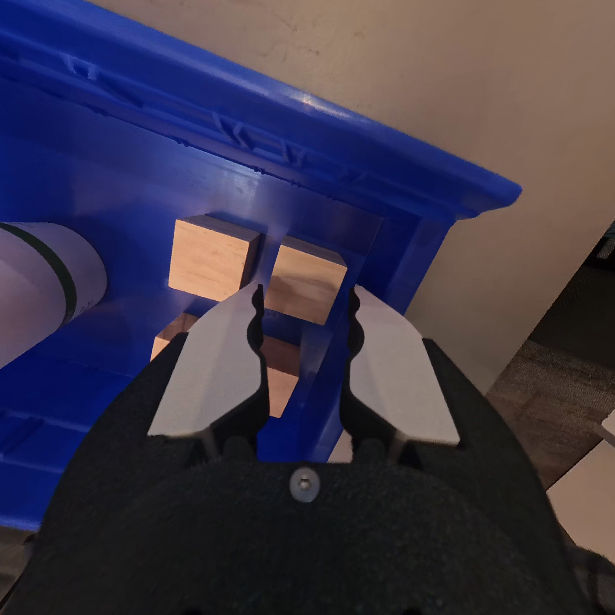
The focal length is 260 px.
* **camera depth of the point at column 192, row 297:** 19.1 cm
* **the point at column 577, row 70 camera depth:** 14.1 cm
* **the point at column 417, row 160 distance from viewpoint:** 7.0 cm
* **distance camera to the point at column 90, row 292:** 16.9 cm
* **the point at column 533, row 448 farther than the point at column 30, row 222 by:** 113.6 cm
